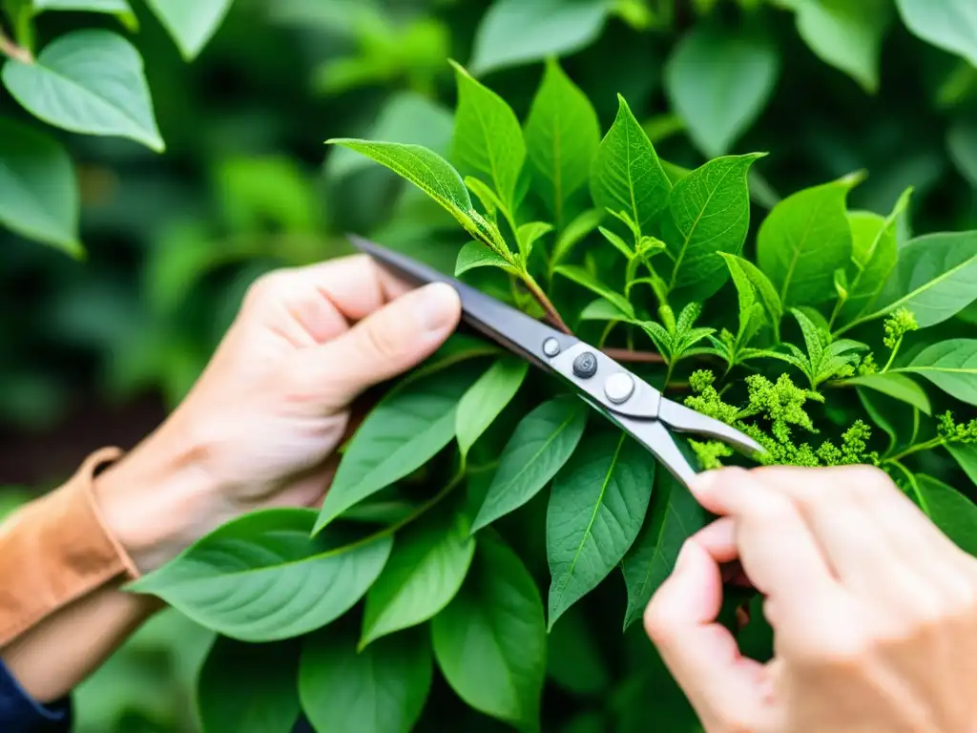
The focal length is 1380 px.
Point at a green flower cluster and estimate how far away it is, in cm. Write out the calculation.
Location: (777, 420)
Edge pixels: (687, 399), (877, 455)
Size in pixels = √((877 - 687)² + (455 - 399)²) = 198 px
Physical size ≈ 6.5 cm
Distance = focal length × physical size / size in pixels = 1380 × 6.5 / 198 = 45.3 cm
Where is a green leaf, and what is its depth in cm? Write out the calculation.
Location: (268, 575)
Edge pixels: (129, 589), (384, 562)
Size in pixels = √((384 - 129)² + (589 - 562)²) = 256 px
Physical size ≈ 9.6 cm
Distance = focal length × physical size / size in pixels = 1380 × 9.6 / 256 = 51.8 cm
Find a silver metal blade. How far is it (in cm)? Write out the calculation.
Location: (476, 307)
Edge pixels: (349, 235), (564, 350)
Size in pixels = √((564 - 349)² + (350 - 235)²) = 244 px
Physical size ≈ 9.0 cm
Distance = focal length × physical size / size in pixels = 1380 × 9.0 / 244 = 50.9 cm
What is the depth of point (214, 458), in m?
0.572
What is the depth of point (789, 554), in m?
0.410
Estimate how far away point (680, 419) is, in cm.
46.4
